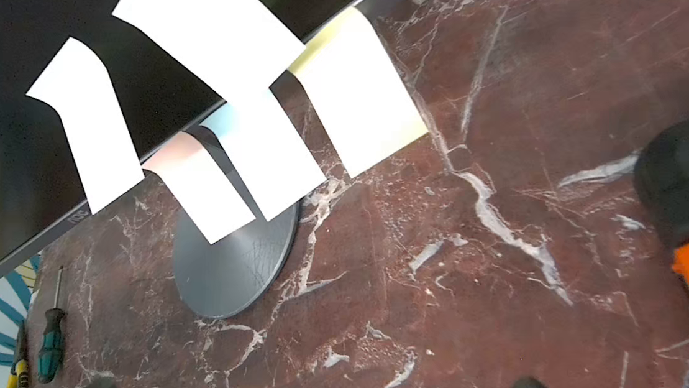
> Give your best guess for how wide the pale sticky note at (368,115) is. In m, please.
0.049
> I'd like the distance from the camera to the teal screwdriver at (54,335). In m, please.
0.632
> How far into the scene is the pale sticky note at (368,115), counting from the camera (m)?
0.226
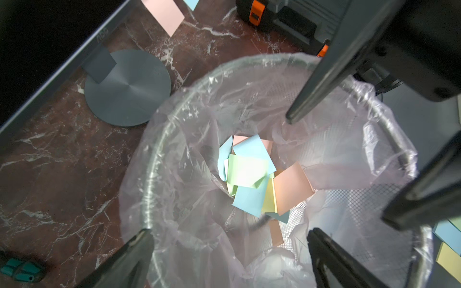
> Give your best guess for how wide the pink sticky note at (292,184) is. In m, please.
0.058
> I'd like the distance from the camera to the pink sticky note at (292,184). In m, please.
0.259
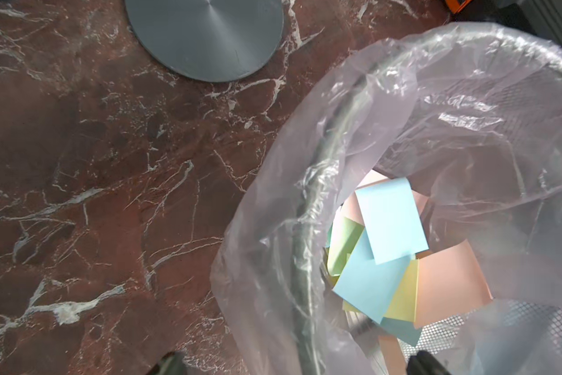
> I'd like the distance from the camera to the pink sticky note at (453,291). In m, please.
0.270
